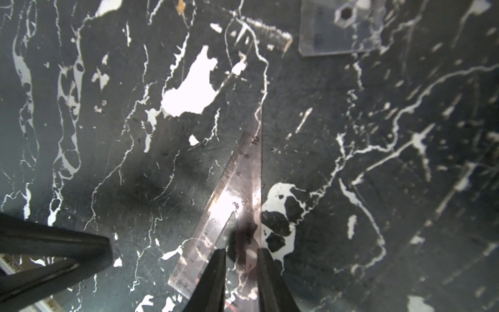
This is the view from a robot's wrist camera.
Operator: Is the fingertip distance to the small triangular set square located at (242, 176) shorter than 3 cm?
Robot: No
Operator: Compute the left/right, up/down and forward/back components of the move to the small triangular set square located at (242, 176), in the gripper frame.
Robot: 0.1 cm left, 3.7 cm up, 1.8 cm forward
